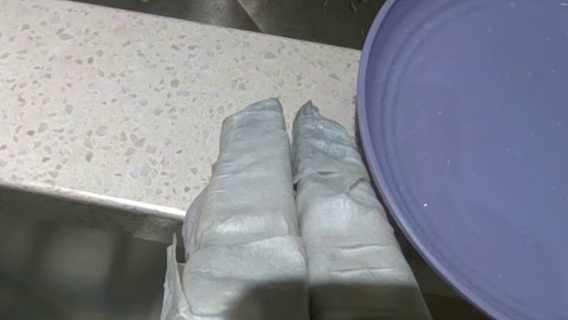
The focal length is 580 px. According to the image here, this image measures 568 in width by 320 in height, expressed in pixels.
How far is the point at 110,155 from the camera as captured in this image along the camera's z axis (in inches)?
9.46

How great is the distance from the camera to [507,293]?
0.751 ft

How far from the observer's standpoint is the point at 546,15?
0.938 feet

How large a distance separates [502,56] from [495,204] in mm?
73

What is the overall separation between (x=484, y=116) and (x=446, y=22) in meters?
0.048

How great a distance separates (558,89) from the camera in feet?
0.899

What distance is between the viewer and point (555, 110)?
270mm

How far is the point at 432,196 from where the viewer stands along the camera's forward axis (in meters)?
0.244

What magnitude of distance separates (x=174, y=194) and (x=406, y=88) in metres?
0.111

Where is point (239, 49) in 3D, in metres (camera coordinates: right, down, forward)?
(-0.021, -0.051, 0.270)

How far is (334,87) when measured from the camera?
266 mm

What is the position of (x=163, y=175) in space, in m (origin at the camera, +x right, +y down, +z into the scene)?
(-0.050, 0.007, 0.238)

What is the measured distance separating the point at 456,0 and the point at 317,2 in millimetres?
299

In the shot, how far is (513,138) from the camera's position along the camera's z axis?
26.3 cm

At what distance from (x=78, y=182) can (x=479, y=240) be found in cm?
16.4

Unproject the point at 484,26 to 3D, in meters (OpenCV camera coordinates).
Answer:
(0.093, -0.062, 0.280)

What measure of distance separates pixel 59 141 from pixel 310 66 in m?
0.116

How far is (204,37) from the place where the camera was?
27.1 cm
